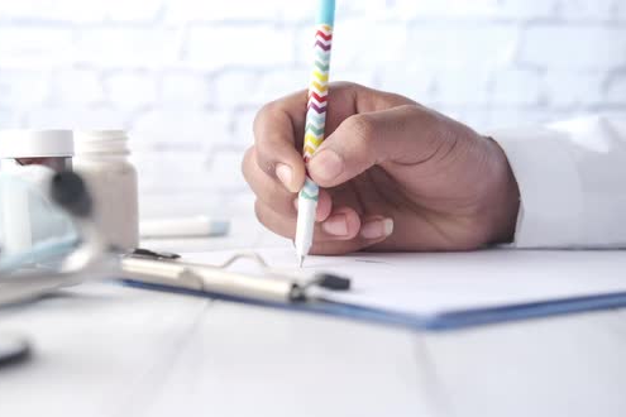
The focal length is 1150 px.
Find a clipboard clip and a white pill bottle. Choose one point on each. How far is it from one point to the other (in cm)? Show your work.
Clipboard clip: at (230, 279), depth ≈ 50.3 cm
White pill bottle: at (24, 200), depth ≈ 59.7 cm
Difference across the image ≈ 11.4 cm
Depth difference = 59.7 − 50.3 = 9.4 cm
Total distance = √(difference across the image² + depth difference²) = √(11.4² + 9.4²) = 14.8 cm
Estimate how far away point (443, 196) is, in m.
0.693
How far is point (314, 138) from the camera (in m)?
0.630
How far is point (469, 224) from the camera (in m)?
0.694
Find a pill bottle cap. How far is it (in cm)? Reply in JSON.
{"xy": [36, 143], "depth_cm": 61.2}
